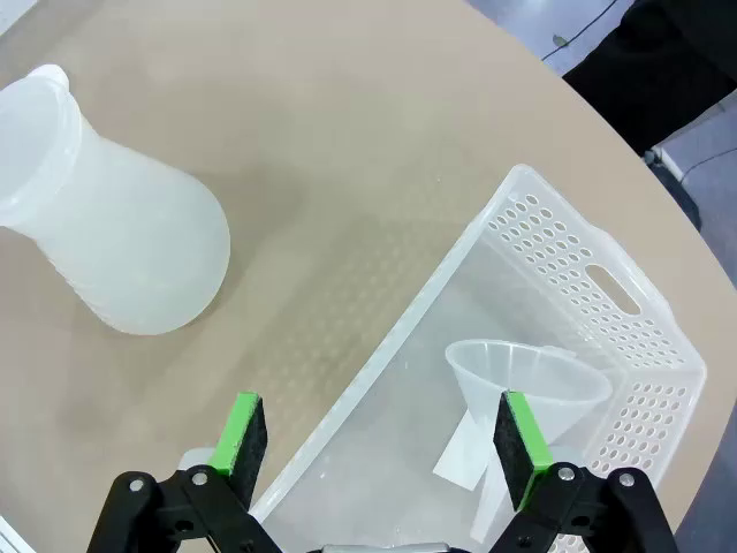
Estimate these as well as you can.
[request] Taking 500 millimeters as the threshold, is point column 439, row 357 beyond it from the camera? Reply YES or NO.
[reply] NO
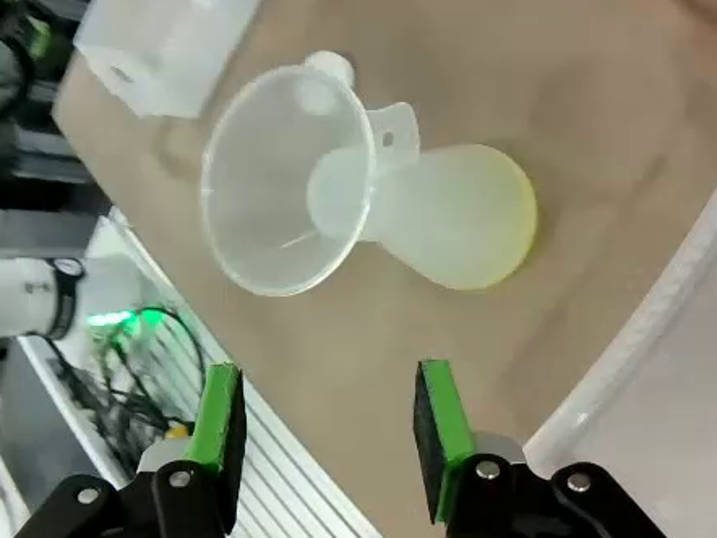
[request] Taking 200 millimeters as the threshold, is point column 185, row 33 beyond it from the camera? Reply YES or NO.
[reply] YES
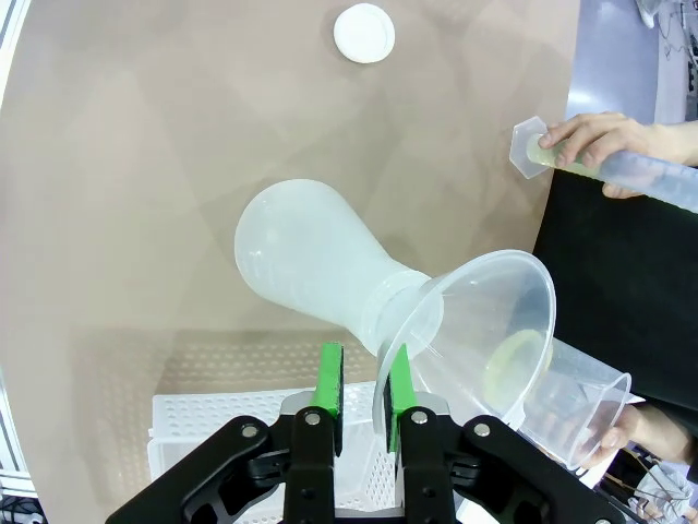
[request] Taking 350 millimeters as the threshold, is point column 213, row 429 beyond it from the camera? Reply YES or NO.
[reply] NO
